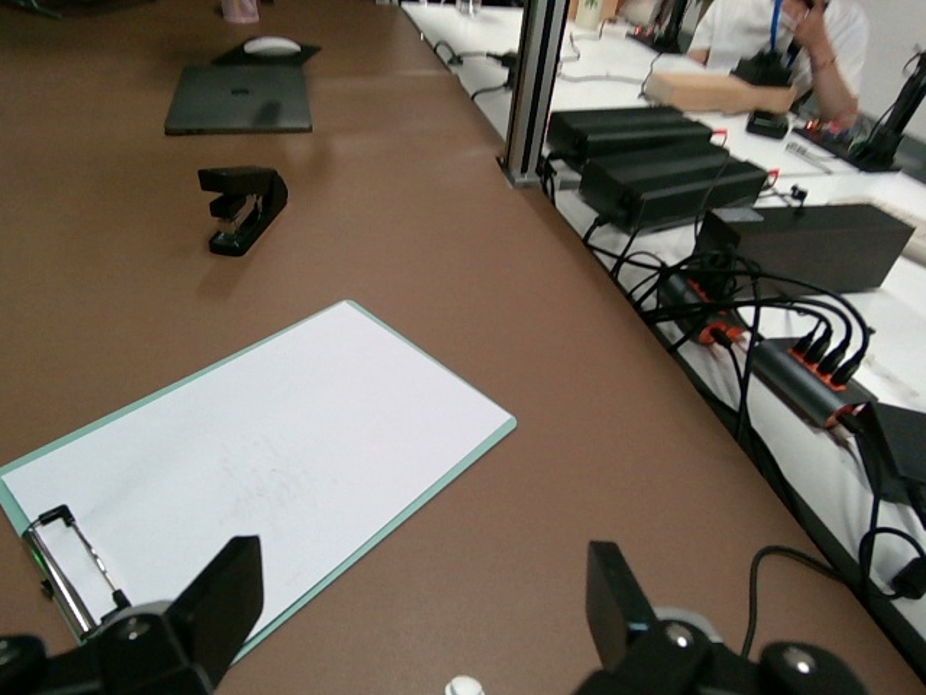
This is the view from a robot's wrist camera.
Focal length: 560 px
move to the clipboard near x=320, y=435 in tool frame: 9.9 cm left, 3.6 cm down, 26.5 cm forward.
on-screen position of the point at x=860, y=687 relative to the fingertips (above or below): Below.
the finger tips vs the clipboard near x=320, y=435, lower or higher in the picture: Lower.
